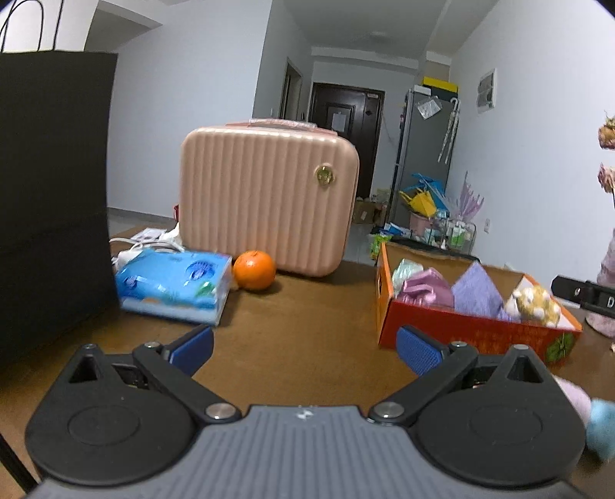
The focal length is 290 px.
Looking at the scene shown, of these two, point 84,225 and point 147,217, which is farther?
point 147,217

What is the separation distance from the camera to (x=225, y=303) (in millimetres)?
384

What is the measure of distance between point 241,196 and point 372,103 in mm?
4492

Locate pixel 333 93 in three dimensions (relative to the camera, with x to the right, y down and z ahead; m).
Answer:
(0.448, -2.672, 4.129)

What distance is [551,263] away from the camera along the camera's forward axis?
0.886 m

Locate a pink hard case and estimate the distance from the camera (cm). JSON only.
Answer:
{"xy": [269, 200], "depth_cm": 44.0}

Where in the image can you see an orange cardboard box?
[469, 336]

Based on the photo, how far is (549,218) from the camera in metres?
0.937

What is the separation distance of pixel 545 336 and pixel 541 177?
47.44 inches

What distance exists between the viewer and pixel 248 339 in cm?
31.7

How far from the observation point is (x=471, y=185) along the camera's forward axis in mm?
1978

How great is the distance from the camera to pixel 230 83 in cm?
231.5

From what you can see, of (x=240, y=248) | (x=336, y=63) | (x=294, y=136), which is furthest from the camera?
(x=336, y=63)

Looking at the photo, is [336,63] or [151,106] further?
[336,63]

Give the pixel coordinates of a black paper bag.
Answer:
[50,200]

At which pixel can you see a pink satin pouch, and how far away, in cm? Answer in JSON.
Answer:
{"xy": [427, 288], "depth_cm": 32.6}

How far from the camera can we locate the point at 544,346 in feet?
0.918

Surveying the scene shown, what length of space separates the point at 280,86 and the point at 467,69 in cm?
209.0

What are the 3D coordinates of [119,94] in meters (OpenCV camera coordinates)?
(-2.249, -1.964, 2.513)

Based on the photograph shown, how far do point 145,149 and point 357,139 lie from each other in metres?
3.179

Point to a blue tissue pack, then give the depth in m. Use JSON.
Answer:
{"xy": [173, 284], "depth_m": 0.309}

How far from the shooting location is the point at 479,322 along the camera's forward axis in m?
0.289
